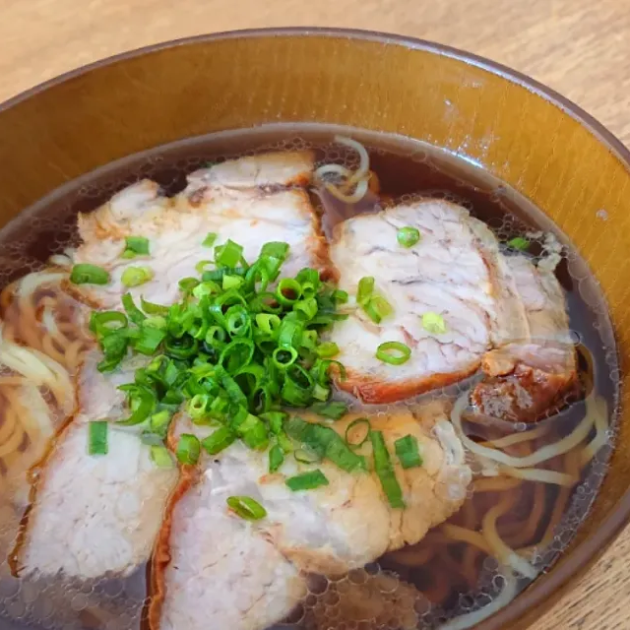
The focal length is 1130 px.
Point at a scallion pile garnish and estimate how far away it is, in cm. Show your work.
Position in the image: (227, 346)
Endpoints: (101, 368), (344, 315)
Span in pixels = √((344 - 101)² + (368 - 315)²) = 249 px
True span ≈ 5.7 cm
Distance from the camera = focal length · true span / span in pixels = 1130 · 5.7 / 249 = 25.9 cm
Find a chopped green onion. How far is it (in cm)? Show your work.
Position in the image: (386, 472)
Endpoints: (372, 431), (398, 508)
Span in pixels = √((398 - 372)² + (508 - 431)²) = 81 px
True span ≈ 1.8 cm
Distance from the camera = focal length · true span / span in pixels = 1130 · 1.8 / 81 = 25.1 cm
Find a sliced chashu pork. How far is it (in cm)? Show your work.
Position in the image: (284, 543)
Endpoints: (152, 602), (459, 449)
Span in pixels = √((459 - 152)² + (602 - 449)²) = 343 px
True span ≈ 7.3 cm
Distance from the camera = focal length · true span / span in pixels = 1130 · 7.3 / 343 = 24.0 cm
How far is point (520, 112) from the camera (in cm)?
28.0
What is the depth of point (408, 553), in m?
0.242
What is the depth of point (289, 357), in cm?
25.5
